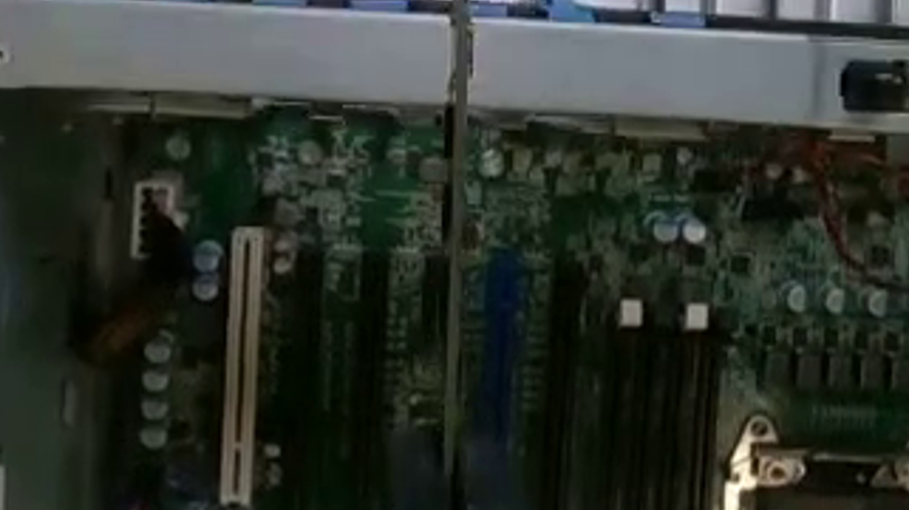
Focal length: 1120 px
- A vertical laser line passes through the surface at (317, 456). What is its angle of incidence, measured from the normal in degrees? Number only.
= 1
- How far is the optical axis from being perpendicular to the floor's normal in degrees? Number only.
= 79
